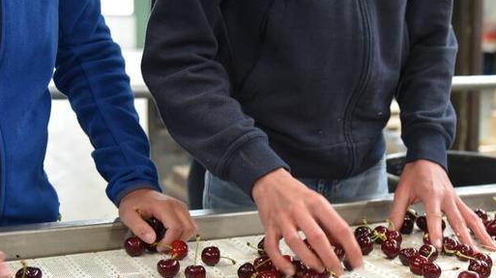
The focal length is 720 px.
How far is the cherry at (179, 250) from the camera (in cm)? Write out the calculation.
Edge pixels: (178, 240), (178, 260)
Physical span ≈ 3.9 cm
Apparent span = 260 - 240 = 20 px
Distance from the camera = focal length * physical span / apparent span = 720 * 3.9 / 20 = 140.4 cm
